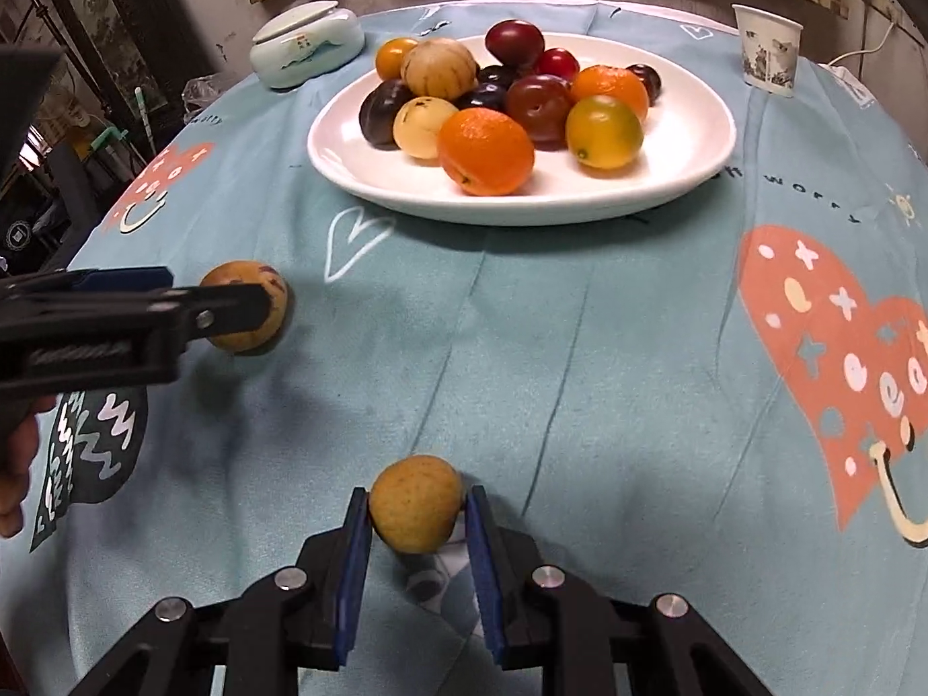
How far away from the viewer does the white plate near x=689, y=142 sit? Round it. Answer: Around 16 cm.
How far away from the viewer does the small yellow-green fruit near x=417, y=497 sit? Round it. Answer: Around 11 cm.
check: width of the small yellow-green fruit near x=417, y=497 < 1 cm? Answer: No.
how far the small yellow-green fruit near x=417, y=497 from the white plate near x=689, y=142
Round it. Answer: Around 23 cm.
